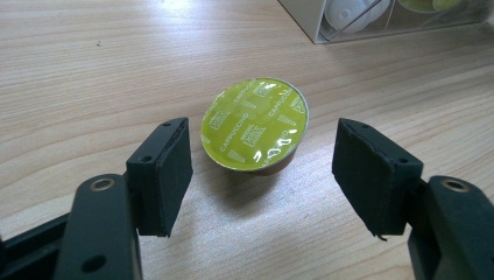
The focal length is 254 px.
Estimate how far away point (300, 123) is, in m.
0.115
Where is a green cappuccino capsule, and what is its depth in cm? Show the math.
Location: (254, 123)
Opposite edges: (200, 124), (307, 124)
Size in pixels = 307 - 200 = 107 px
Real size ~ 5.3 cm
Distance from the camera = focal length * real size / size in pixels = 254 * 5.3 / 107 = 12.6 cm
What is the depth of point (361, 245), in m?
0.131
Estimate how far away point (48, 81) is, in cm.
15.9
